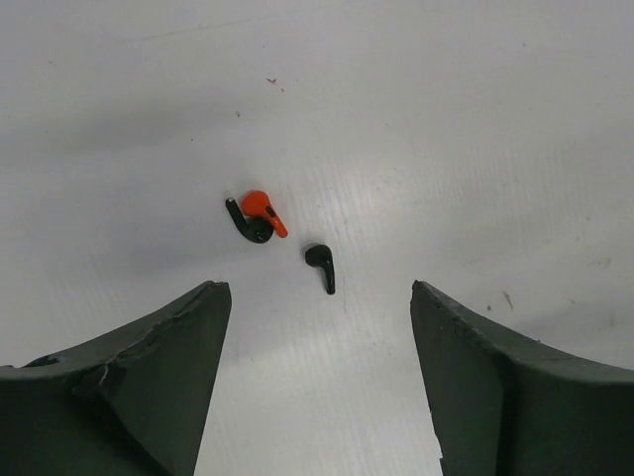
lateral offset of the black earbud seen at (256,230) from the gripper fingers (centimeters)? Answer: 3.6 centimeters left
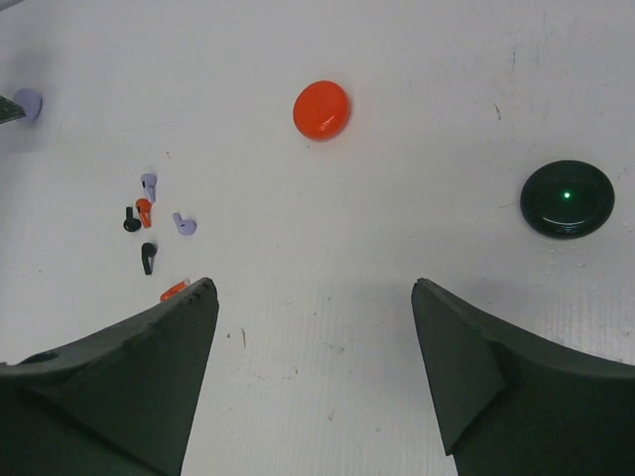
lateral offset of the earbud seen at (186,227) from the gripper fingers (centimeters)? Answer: 12.6 centimeters left
